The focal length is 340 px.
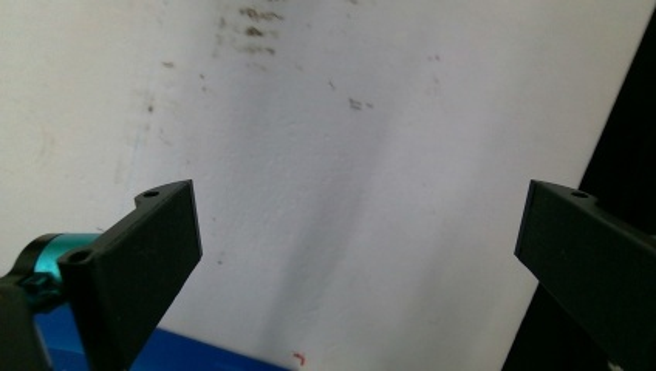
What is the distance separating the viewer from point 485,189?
0.231m

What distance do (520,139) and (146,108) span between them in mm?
254

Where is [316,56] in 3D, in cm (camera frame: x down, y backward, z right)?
(-8.5, -21.9, -0.8)

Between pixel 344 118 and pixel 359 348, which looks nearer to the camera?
pixel 344 118

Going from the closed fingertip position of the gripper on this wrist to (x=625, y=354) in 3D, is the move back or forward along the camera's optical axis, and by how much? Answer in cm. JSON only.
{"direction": "back", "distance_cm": 4.6}

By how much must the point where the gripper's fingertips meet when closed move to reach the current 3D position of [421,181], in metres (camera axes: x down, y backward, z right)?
(-0.010, -0.117, 0.054)

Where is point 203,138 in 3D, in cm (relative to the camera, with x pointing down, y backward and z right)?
(-3.2, -22.8, -8.5)

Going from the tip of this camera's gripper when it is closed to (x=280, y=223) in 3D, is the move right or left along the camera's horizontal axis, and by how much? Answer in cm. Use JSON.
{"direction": "left", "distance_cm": 4.3}

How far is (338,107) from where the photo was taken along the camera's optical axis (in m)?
0.224

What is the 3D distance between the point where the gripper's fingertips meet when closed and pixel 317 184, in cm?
11.9

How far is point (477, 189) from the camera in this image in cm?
23.1

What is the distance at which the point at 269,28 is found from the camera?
21.7 centimetres

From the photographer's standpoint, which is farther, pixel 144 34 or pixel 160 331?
pixel 160 331

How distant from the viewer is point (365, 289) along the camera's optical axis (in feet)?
0.793

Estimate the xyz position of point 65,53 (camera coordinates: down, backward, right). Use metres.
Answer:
(-0.088, -0.221, -0.174)

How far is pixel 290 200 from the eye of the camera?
0.233 m

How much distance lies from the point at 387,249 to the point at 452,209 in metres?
0.053

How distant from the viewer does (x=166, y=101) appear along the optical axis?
22.5 cm

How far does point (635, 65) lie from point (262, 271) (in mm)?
287

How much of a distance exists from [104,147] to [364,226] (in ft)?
0.616

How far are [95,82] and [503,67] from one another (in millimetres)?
272

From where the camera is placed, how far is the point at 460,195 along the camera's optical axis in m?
0.232

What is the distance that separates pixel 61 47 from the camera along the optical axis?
0.724 feet

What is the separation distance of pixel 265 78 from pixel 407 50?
9.5 cm
